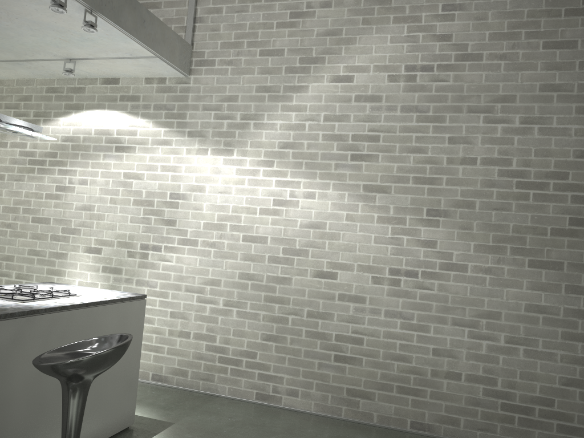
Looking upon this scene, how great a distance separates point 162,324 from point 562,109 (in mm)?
3958

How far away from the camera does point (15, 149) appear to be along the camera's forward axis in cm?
553

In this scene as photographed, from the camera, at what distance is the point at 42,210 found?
5.37 meters

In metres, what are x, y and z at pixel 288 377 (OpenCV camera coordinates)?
(-0.03, 1.40, 4.47)

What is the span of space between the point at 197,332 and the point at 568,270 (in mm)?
3215

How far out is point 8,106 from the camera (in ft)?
18.3

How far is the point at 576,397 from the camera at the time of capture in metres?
3.82

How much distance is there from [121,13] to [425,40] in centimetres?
250

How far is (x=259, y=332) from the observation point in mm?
4576

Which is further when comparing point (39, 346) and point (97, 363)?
point (39, 346)

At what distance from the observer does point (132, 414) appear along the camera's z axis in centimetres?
373

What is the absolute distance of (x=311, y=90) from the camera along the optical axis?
4.59 m

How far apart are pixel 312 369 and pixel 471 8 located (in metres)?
3.35

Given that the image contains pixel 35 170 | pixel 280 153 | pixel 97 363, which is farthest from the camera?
pixel 35 170

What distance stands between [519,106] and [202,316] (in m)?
3.31

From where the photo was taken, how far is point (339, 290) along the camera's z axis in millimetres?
4395

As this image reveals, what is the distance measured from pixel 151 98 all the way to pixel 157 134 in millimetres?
373

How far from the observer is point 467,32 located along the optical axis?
4232 millimetres

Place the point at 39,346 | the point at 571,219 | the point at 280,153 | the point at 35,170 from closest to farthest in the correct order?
the point at 39,346, the point at 571,219, the point at 280,153, the point at 35,170

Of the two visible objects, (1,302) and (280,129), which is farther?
(280,129)

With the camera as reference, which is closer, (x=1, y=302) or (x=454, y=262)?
(x=1, y=302)

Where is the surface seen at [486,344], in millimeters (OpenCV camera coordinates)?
(1550, 996, 4024)

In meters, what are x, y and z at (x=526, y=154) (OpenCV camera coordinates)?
(1.87, -0.52, 4.04)
